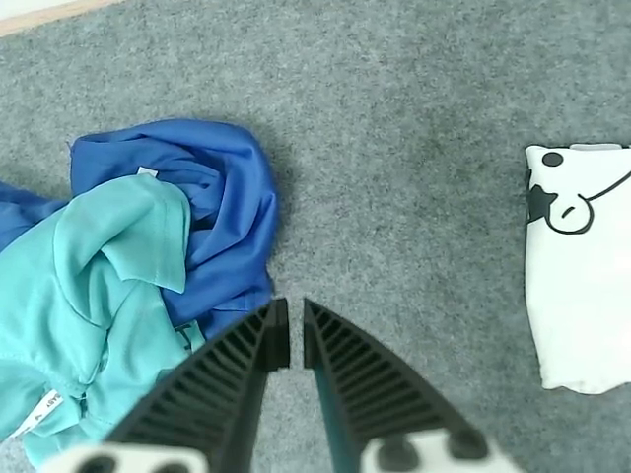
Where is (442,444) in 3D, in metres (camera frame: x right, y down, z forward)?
(0.022, 0.035, 0.076)

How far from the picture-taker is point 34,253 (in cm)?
24.0

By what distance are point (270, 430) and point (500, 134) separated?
0.25 meters

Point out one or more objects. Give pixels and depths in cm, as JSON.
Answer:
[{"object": "teal shirt", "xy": [89, 297], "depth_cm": 23.7}, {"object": "white shirt", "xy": [581, 286], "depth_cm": 26.8}, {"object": "crumpled blue shirt", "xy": [222, 216], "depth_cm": 27.3}]

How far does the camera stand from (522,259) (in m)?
0.29

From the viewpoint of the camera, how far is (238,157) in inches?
11.38

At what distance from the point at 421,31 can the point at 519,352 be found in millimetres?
224

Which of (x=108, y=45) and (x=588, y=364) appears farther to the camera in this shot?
(x=108, y=45)

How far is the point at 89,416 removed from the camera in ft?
0.87

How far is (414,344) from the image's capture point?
28.8 cm

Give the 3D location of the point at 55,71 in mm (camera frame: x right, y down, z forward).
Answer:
(-198, -127, 342)

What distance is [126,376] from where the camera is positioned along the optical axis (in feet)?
0.80

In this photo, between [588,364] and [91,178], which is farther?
[91,178]

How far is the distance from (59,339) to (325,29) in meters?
0.26

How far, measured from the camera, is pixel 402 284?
11.53 inches

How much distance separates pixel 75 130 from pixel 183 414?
313mm

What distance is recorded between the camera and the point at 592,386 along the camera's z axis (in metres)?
0.26

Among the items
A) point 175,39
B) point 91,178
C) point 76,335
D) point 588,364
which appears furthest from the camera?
point 175,39
